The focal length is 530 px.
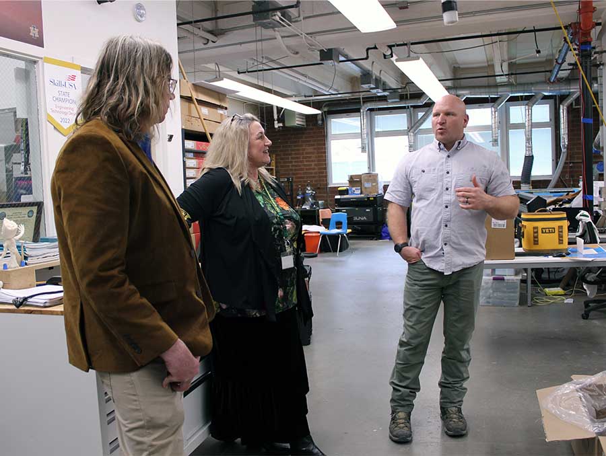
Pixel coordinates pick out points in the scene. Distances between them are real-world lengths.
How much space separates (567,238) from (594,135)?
202 inches

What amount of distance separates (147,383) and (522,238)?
389cm

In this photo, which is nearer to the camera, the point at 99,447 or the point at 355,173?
the point at 99,447

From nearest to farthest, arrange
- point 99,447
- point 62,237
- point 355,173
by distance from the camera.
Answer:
point 62,237 < point 99,447 < point 355,173

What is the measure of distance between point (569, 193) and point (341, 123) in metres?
6.37

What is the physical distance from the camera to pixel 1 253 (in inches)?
87.5

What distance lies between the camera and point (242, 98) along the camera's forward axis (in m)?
11.9

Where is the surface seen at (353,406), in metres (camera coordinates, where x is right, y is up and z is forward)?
(0.28, -0.98, 2.91)

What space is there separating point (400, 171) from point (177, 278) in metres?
1.63

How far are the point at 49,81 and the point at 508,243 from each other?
10.7ft

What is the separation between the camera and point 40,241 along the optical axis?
2730 millimetres

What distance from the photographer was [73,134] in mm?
1123

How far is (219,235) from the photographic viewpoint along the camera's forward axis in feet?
6.93

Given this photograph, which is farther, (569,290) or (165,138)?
(569,290)

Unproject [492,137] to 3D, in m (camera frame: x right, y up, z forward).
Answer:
(4.01, 1.92, 11.20)

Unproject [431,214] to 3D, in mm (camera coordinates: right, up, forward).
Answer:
(591, 60, 2436)

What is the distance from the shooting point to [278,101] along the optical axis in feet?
27.2

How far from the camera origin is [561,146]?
11000 millimetres

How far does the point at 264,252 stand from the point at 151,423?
3.29ft

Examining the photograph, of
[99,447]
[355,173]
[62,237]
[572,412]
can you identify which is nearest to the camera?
[62,237]

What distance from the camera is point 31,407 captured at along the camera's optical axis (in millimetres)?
1837

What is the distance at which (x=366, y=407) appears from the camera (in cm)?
288

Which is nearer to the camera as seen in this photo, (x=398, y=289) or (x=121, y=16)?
(x=121, y=16)
